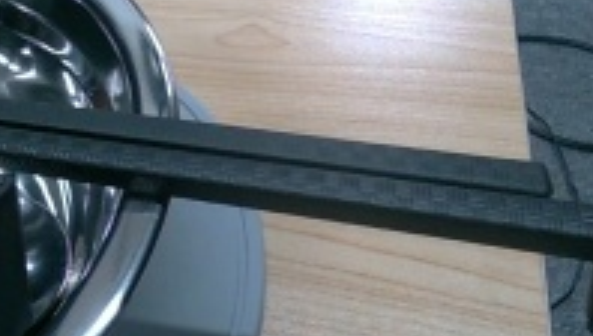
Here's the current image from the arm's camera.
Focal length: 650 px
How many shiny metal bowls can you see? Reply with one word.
One
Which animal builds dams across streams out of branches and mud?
Beavers build dams out of branches and mud.
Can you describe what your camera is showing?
Long black textured bars stretch across a shiny metal bowl and a grey rounded surface on a light wood-grain table, with dark cables over the grey floor beyond its edge.
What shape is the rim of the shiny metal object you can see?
round and curved
How far does the camera sit from the strip at (112, 148)?
About 96 mm
